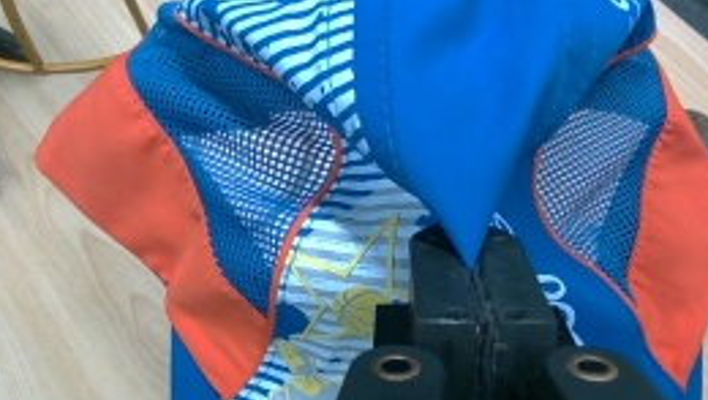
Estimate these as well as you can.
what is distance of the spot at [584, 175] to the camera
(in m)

Estimated at 0.141 metres.

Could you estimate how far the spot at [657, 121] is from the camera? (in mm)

Maybe 148 millimetres.

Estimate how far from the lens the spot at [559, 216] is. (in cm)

Looks like 13.8 centimetres.

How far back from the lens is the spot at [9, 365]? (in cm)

The spot at [9, 365] sits about 35.2 centimetres away.

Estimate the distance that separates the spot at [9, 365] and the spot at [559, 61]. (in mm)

355 millimetres

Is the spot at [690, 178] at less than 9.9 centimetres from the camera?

no

